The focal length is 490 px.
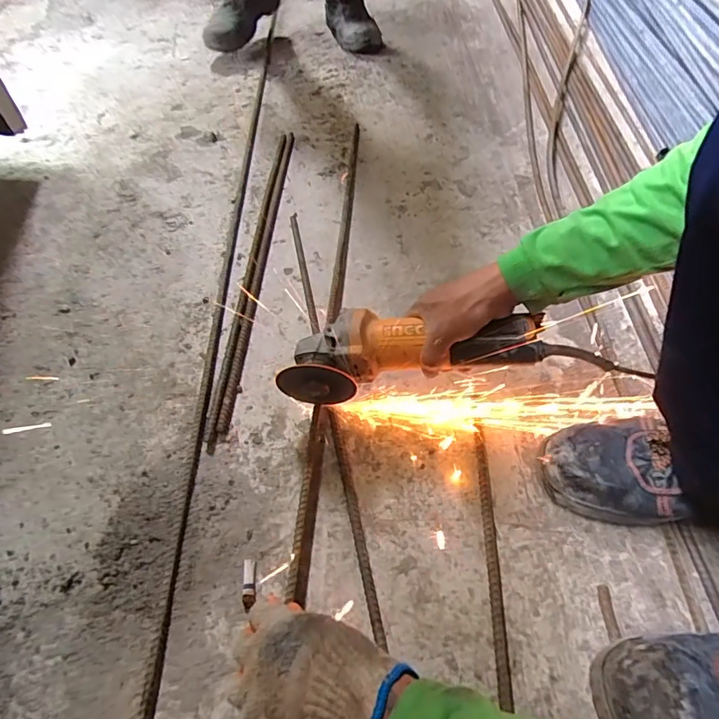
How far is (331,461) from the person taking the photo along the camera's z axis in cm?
54.9

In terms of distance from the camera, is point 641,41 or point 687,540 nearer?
point 687,540

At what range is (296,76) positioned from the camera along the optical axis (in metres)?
1.143

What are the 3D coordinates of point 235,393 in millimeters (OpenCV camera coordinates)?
(-155, 42, 605)

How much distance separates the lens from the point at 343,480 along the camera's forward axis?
0.534 meters

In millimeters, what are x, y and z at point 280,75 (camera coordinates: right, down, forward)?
(-185, -668, 1140)

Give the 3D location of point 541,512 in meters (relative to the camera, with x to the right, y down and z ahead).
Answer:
(0.192, 0.161, 0.512)

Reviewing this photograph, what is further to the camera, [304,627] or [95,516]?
[95,516]

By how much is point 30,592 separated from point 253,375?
31.5 cm

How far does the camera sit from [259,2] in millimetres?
1191

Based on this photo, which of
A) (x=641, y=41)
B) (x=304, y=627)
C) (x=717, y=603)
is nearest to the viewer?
(x=304, y=627)

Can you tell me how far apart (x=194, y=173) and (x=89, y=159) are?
21.0 centimetres

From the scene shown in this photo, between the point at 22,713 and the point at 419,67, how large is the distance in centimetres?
130.1

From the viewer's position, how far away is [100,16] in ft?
4.407

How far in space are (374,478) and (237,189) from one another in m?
0.598

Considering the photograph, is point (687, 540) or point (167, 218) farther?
point (167, 218)

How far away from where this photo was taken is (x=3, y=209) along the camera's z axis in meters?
0.823

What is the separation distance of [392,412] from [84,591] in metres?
0.358

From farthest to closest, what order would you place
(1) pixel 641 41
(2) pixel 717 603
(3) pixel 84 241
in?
1. (1) pixel 641 41
2. (3) pixel 84 241
3. (2) pixel 717 603

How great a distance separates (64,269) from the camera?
2.418ft

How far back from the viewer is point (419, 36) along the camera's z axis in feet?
4.164

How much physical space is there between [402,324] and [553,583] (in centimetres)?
29.7

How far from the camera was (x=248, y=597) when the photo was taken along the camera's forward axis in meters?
0.461
